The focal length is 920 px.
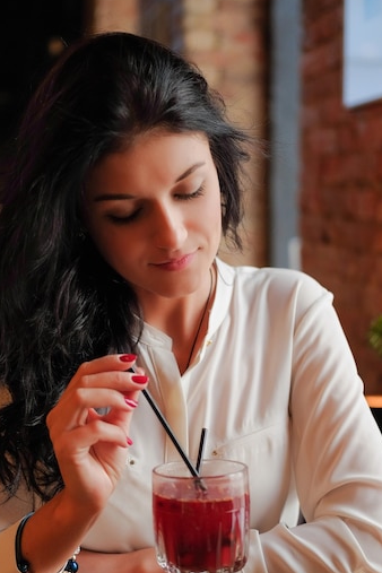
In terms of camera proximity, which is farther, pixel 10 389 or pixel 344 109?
pixel 344 109

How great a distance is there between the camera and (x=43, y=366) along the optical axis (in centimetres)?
156

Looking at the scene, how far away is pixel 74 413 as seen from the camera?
1.18 m

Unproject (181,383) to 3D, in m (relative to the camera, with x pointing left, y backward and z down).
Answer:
(0.02, -1.63, 0.17)

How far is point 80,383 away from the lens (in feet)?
3.84

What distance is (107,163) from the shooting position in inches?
57.5

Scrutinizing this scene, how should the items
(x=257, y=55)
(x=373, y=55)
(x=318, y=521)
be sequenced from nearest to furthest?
(x=318, y=521)
(x=373, y=55)
(x=257, y=55)

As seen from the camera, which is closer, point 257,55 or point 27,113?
point 27,113

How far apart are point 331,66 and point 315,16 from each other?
0.29 meters

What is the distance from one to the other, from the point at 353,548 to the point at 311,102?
2764 mm

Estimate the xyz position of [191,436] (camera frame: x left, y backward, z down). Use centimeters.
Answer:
(0, -163, 27)

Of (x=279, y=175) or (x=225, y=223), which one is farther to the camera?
(x=279, y=175)

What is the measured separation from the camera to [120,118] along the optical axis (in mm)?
1449

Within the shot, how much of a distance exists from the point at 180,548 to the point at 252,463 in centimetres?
49

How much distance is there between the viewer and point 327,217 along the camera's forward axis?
371cm

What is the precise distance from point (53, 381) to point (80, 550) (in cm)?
29

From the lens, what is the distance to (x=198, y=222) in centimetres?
148

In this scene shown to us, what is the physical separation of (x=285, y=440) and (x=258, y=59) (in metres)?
3.65

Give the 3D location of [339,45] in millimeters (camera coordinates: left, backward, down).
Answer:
(-562, -3502, -910)

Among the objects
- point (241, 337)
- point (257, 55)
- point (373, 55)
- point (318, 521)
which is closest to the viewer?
point (318, 521)

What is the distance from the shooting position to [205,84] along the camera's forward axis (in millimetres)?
1637

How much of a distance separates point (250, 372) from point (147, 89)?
0.54 metres

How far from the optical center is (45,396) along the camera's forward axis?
155 centimetres
